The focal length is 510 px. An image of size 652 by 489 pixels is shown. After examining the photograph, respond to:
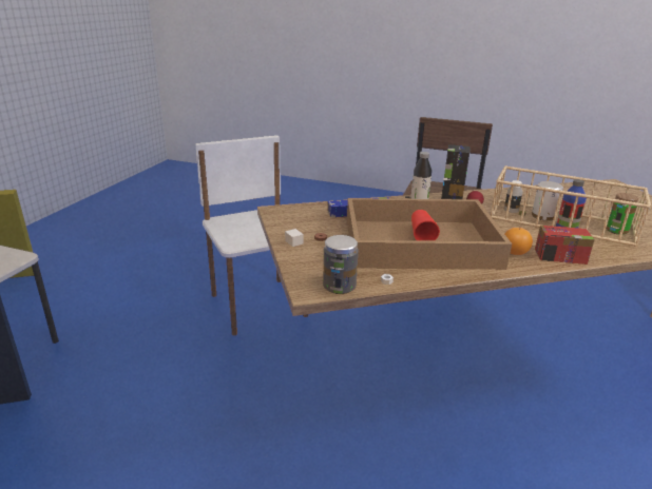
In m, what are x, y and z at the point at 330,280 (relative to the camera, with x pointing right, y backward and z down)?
(0.011, -1.186, 0.085)

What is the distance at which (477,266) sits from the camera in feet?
4.327

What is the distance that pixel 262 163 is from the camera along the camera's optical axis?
8.515ft

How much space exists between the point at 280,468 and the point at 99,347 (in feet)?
3.641

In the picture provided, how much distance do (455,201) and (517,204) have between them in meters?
0.254

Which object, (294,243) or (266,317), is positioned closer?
(294,243)

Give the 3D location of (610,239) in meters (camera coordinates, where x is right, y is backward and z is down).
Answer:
(0.830, -1.483, -0.014)

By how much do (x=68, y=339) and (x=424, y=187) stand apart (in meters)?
1.848

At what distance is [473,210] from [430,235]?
0.198 metres

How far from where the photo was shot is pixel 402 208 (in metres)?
1.553

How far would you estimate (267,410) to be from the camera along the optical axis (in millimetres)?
2053

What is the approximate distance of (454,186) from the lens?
65.22 inches

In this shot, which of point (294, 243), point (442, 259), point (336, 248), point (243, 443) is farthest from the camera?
point (243, 443)

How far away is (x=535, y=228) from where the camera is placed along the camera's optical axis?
1.562m

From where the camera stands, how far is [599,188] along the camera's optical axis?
6.226 ft

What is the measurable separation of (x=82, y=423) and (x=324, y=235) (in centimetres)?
128.6

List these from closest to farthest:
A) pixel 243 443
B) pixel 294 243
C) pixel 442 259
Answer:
1. pixel 442 259
2. pixel 294 243
3. pixel 243 443

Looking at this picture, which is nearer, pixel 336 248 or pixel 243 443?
pixel 336 248

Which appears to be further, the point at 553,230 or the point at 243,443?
the point at 243,443

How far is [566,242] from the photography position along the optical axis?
52.80 inches

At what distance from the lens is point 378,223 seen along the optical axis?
1.557 metres

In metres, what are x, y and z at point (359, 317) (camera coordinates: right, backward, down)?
(0.173, -2.643, 0.380)

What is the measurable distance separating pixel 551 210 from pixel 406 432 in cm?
99.6
